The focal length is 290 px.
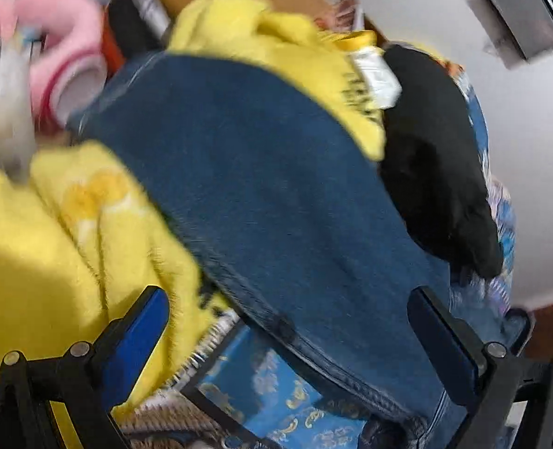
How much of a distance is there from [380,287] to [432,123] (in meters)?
0.184

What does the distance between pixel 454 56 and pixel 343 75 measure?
1.329m

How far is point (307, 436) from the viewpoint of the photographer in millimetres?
180

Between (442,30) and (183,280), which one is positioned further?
(442,30)

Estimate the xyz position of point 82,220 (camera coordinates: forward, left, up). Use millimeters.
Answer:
(112, 91, 1)

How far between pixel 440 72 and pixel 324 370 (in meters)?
0.419

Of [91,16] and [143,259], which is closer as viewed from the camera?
[143,259]

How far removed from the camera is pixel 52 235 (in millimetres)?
105

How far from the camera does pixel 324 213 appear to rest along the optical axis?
0.184 m

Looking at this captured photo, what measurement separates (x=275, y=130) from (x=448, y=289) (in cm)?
24.7

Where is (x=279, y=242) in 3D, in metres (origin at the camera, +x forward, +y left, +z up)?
(0.164, -0.002, -0.011)

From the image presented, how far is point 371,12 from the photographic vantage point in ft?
3.590

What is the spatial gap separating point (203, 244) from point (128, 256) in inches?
1.54

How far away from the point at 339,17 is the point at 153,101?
84.0 cm

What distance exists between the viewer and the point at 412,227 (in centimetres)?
34.3

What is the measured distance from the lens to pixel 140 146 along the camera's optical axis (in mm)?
143

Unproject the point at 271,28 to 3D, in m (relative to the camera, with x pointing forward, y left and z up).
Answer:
(0.261, 0.007, 0.215)

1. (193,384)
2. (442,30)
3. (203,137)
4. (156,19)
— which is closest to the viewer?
(193,384)

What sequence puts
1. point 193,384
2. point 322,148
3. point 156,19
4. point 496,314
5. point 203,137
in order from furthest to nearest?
point 496,314 > point 156,19 > point 322,148 > point 203,137 > point 193,384

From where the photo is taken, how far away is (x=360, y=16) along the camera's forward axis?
0.687 meters

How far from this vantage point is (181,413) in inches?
4.48

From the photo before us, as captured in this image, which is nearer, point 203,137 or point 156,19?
point 203,137

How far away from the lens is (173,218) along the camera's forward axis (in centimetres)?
13.8
